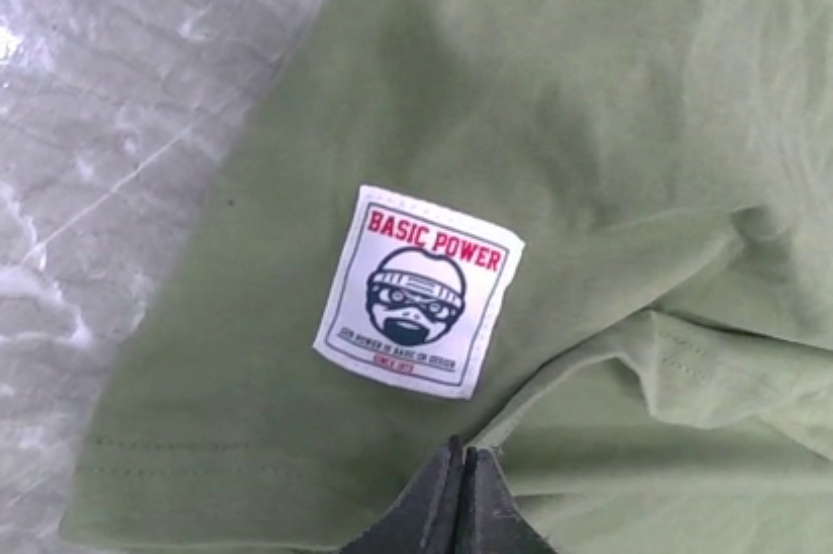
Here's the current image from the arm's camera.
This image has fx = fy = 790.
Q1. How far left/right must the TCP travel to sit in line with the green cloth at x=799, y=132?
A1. 0.080 m to the right.

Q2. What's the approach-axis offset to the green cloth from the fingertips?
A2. 0.092 m.

